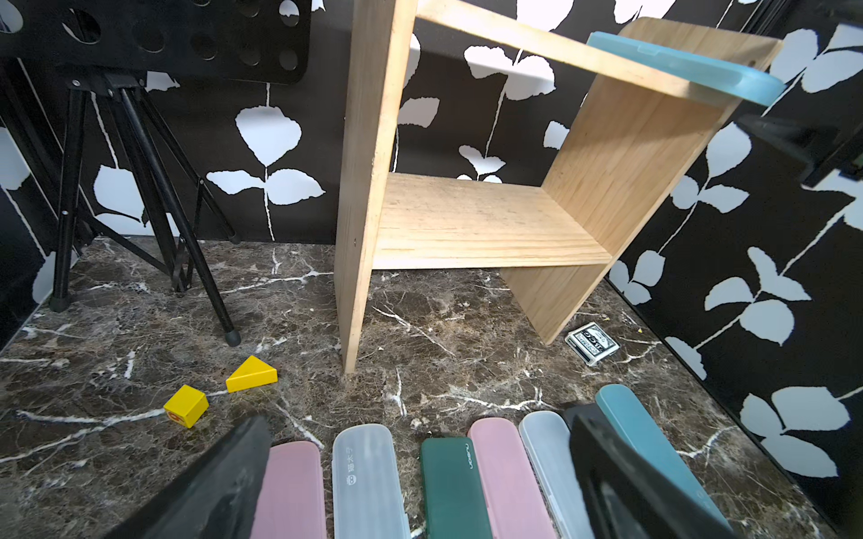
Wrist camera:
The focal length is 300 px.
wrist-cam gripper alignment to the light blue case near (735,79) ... right: 27.6 centimetres, then up: 10.2 centimetres
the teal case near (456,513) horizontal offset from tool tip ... right: 3.7 centimetres
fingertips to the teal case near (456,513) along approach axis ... 12.1 centimetres
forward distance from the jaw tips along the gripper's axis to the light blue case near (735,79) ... 24.3 centimetres
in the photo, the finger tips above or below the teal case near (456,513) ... above
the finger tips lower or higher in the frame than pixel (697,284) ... lower
